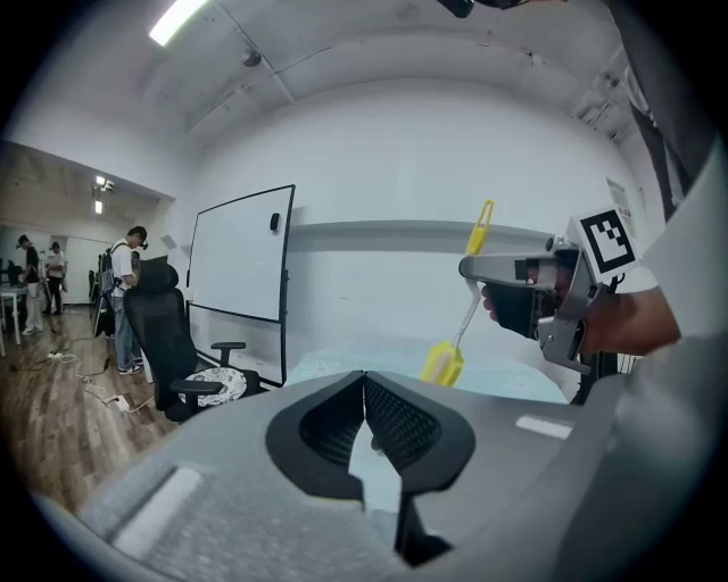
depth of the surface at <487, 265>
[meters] 0.168 meters
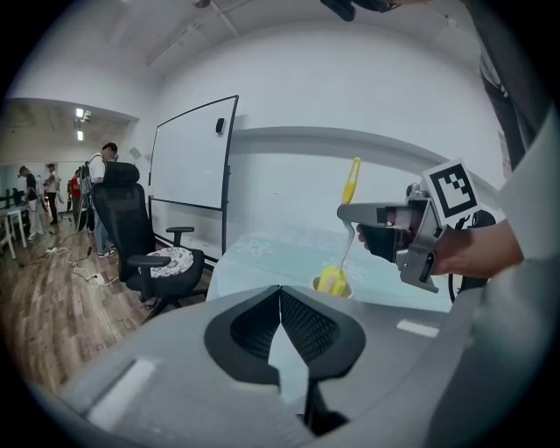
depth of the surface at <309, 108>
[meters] 0.794 meters
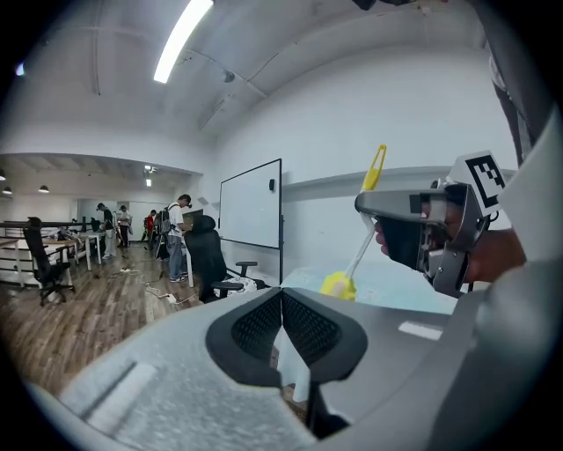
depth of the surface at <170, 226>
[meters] 1.822 meters
